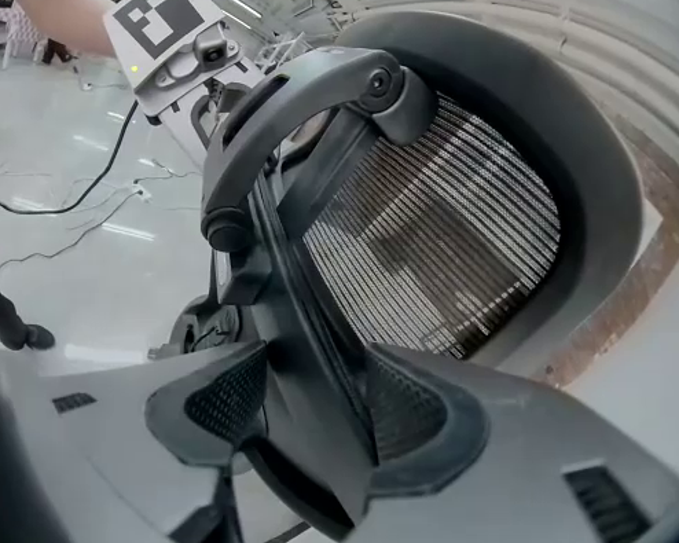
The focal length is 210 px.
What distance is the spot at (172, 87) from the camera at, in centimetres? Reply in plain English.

Measured from the camera, the spot at (172, 87) is 10.2 centimetres away.

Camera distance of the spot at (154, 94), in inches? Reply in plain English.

Measured from the camera, the spot at (154, 94) is 3.8 inches away.

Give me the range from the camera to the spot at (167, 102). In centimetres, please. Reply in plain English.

Along the camera's viewing axis, the spot at (167, 102) is 10.7 centimetres out.

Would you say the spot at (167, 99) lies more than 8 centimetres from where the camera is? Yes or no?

yes

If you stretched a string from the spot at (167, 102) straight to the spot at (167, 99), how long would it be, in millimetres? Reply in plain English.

Measured in 3D, the distance from the spot at (167, 102) to the spot at (167, 99) is 3 millimetres.

